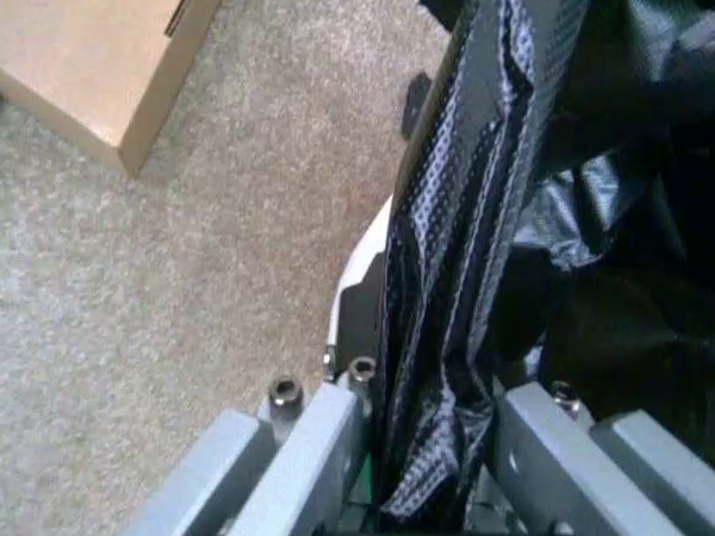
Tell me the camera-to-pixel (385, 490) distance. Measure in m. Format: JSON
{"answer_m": 0.086}
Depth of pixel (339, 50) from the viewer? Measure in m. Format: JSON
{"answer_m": 0.362}
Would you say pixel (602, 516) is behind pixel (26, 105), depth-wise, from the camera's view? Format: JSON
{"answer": false}
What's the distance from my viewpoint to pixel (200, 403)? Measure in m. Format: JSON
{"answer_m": 0.292}
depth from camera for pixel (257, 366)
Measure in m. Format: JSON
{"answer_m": 0.311}
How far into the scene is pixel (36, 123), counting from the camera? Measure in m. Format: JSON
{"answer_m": 0.267}
